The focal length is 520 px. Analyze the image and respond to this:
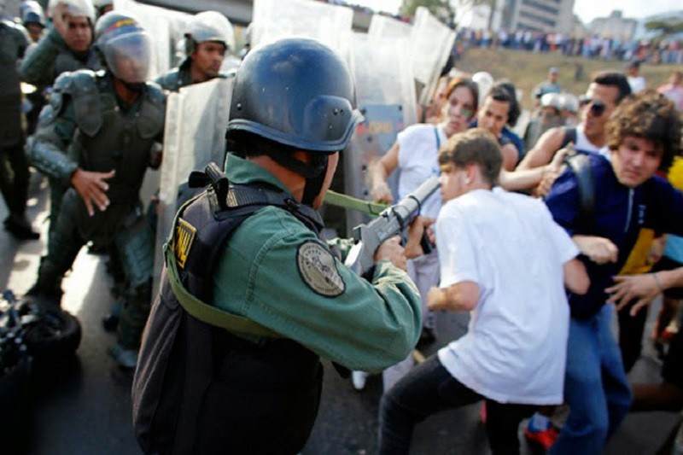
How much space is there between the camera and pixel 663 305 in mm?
4277

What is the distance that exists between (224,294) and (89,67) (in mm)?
3833

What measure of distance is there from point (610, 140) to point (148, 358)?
6.74 feet

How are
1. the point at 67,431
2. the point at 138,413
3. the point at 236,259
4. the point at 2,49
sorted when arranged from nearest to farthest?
the point at 236,259
the point at 138,413
the point at 67,431
the point at 2,49

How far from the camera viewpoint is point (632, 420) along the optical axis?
127 inches

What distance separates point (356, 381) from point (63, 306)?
2.17 metres

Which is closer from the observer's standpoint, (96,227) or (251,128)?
(251,128)

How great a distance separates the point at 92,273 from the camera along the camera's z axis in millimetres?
4254

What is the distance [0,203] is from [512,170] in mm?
5038

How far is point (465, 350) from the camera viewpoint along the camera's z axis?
1985 mm

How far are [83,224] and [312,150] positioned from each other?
234cm

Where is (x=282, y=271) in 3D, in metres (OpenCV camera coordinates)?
(-0.12, 0.09, 1.06)

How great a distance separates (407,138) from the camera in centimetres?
329

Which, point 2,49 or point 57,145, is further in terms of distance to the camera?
point 2,49

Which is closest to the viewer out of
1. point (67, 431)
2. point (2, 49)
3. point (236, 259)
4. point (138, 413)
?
point (236, 259)

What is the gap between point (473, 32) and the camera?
47594mm

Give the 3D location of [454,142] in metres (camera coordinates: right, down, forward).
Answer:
(0.50, -0.38, 2.28)

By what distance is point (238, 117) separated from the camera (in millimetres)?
1272

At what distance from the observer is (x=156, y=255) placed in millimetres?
2984

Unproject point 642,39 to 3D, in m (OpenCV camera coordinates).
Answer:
(29.29, -18.28, 50.47)

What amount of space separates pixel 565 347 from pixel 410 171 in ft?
5.11

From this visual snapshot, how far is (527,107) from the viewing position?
31172mm

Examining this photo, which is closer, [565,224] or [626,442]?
[565,224]
